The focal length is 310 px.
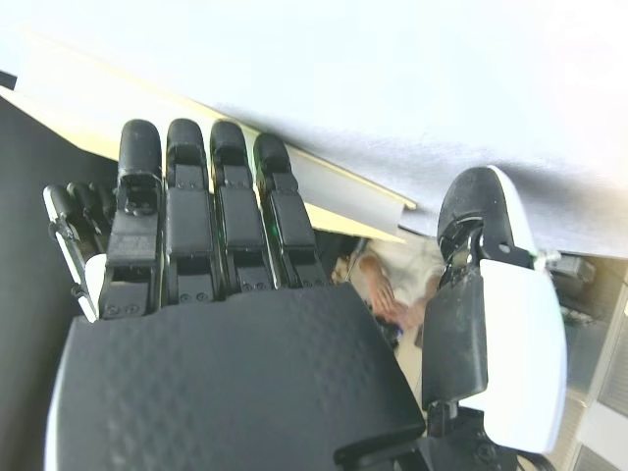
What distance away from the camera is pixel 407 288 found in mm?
1260
